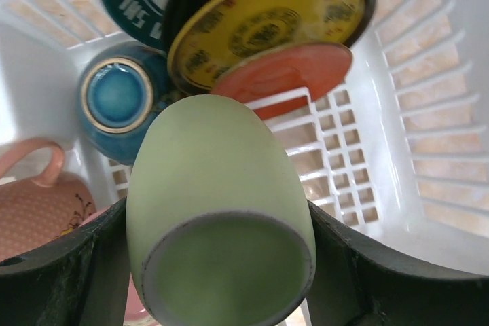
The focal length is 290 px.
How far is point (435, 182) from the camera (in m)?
0.23
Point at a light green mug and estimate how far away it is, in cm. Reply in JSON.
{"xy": [222, 244], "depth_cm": 9.3}
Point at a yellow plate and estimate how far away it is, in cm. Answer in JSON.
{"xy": [234, 28], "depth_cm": 20.2}
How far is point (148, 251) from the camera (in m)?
0.09
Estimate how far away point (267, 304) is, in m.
0.10
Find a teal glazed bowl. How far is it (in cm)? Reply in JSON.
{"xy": [126, 89], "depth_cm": 23.4}
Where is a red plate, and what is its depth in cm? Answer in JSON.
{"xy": [288, 67], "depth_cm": 21.3}
